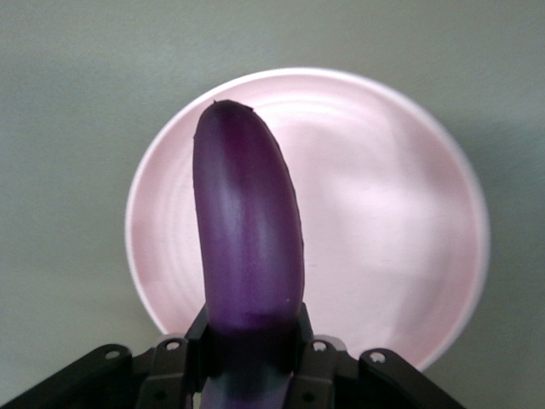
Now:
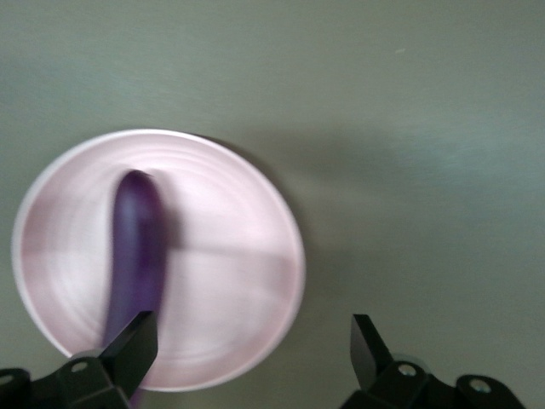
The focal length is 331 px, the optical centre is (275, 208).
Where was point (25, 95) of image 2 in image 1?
[140, 40]
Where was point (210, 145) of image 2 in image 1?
[376, 84]
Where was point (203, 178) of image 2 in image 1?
[354, 135]
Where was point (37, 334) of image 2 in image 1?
[146, 321]
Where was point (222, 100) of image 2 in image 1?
[382, 28]
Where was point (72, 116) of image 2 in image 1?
[191, 62]
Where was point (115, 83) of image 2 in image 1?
[244, 15]
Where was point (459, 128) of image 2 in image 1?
out of view
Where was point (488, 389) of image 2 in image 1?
on the gripper
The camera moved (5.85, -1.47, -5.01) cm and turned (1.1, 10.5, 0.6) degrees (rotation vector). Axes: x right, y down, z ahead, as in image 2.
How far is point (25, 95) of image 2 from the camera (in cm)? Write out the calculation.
Match in image 1: (140, 40)
Lens distortion: small
Corrected for the turn = (140, 40) rotated by (-1.1, -10.5, -0.6) degrees = (62, 34)
Disparity in y = 34 − 95 = -61 px
Pixels from centre = 34 − 208 = -174 px
Depth = (focal length × move down − pixels from centre × move ahead) / disparity = (331 × (-1.47) − (-174) × (-5.01)) / (-61) = (-486.57 − 871.74) / (-61) = -1358.31 / (-61) = 22.3 cm
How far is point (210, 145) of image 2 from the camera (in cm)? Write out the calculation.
Match in image 1: (376, 84)
Lens distortion: small
Corrected for the turn = (376, 84) rotated by (-1.1, -10.5, -0.6) degrees = (311, 95)
Disparity in x = 311 − 210 = 101 px
Pixels from centre = 311 − 275 = 36 px
Depth = (focal length × move right − pixels from centre × move ahead) / disparity = (331 × 5.85 − 36 × (-5.01)) / 101 = (1936.35 − (-180.36)) / 101 = 2116.71 / 101 = 21.0 cm
